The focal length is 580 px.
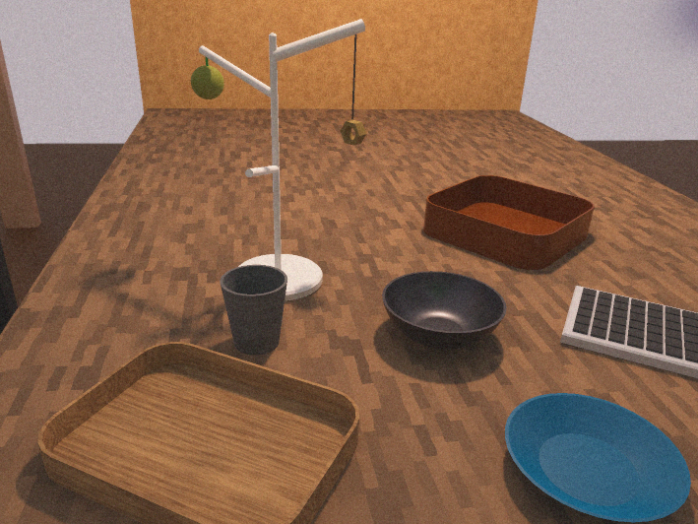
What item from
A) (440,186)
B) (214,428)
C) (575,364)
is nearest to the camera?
(214,428)

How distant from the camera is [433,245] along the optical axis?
87.4 cm

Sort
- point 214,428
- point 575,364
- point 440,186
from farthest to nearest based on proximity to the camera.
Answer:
point 440,186 → point 575,364 → point 214,428

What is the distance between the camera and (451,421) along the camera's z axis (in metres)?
0.526

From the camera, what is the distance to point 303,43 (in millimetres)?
633

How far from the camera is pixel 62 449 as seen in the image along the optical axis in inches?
18.72

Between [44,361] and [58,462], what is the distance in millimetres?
183

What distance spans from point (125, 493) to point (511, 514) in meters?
0.284

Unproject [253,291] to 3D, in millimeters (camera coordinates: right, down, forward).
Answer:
(-104, 32, 631)

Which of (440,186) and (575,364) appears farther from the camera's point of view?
(440,186)

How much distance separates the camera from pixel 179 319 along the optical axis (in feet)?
2.180

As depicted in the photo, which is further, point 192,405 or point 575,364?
point 575,364

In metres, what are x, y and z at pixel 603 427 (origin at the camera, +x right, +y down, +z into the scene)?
(0.226, 0.147, 0.510)

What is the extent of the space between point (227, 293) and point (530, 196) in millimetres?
617

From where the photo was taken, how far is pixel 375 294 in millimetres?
732

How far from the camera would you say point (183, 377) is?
22.24 inches

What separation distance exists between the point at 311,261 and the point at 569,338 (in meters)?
0.337

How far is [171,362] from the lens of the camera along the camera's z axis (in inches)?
22.90

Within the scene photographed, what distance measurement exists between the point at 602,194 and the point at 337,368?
2.511 feet

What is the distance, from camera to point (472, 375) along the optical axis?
0.588m

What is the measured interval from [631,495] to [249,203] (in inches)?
29.06

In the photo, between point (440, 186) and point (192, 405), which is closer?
point (192, 405)

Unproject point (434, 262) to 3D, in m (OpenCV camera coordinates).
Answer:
(0.122, 0.001, 0.822)
